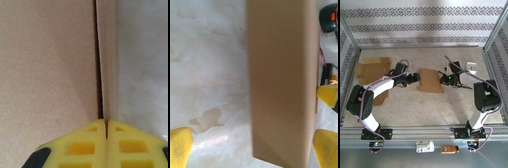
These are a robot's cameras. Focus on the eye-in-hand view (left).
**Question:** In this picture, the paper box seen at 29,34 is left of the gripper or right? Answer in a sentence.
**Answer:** The side of the gripper that the paper box seen at 29,34 is on is the left.

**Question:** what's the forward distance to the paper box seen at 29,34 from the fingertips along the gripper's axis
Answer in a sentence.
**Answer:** Along where the gripper points, the separation between its tips and the paper box seen at 29,34 is 5.5 centimeters.

